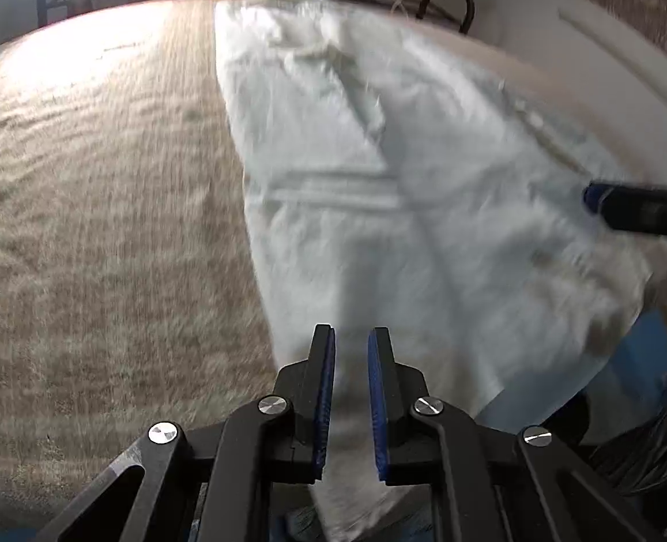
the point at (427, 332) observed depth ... 16.2 cm.
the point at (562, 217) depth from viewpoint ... 26.1 cm.
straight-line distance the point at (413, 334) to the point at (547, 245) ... 15.7 cm.
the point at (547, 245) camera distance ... 23.7 cm.
